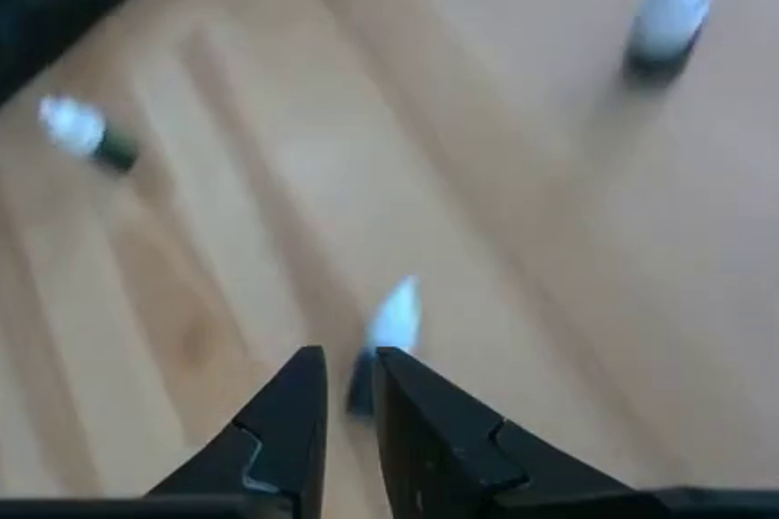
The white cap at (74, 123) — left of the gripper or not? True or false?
true

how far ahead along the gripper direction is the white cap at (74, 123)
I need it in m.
Approximately 0.15 metres.

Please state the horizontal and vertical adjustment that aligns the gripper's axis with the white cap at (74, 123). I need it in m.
0.11 metres to the left / 0.03 metres up.

